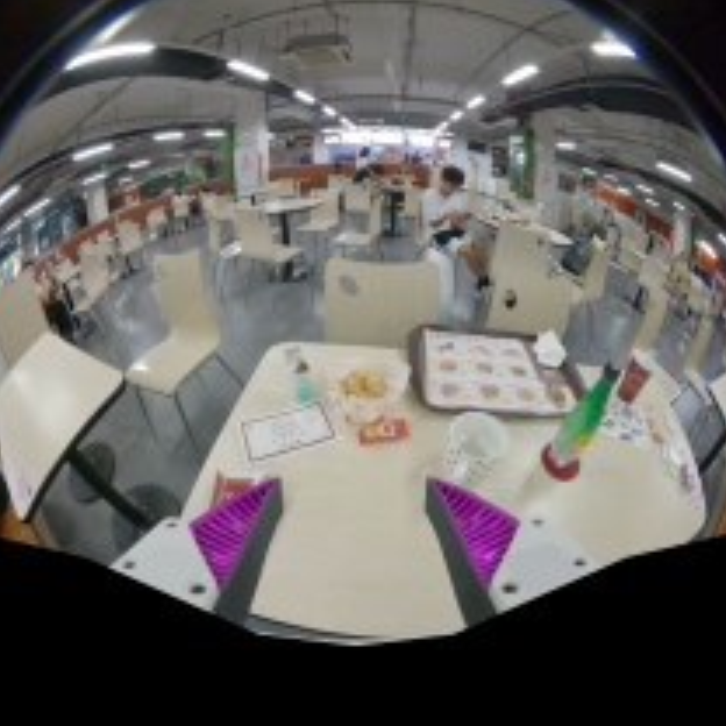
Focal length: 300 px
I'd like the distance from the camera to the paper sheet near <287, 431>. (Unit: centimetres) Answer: 52.1 cm.
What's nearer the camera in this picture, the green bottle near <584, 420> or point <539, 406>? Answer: The green bottle near <584, 420>.
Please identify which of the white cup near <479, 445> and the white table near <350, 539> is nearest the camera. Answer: The white table.
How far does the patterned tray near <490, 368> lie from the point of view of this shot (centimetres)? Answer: 64.8 cm.
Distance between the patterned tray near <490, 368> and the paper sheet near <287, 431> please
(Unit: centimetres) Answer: 45.3 cm.
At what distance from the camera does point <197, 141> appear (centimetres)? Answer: 517.3 cm.
